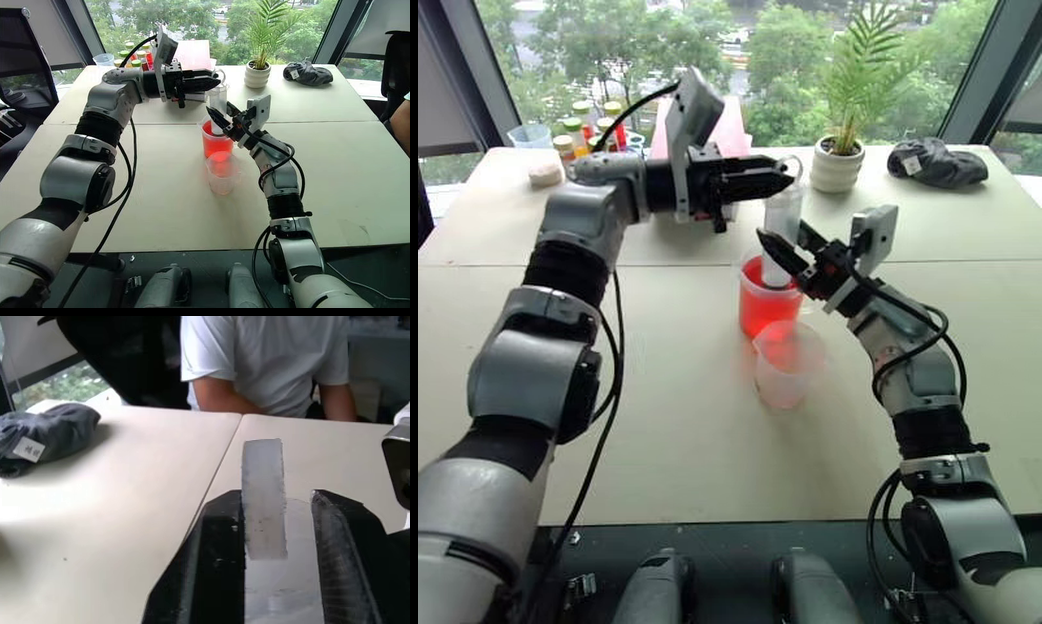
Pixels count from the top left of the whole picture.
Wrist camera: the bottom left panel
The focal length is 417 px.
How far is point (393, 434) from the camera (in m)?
0.157
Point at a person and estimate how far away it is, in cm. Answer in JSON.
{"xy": [264, 325], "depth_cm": 90.7}
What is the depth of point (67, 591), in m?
0.371
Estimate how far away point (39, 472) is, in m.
0.544
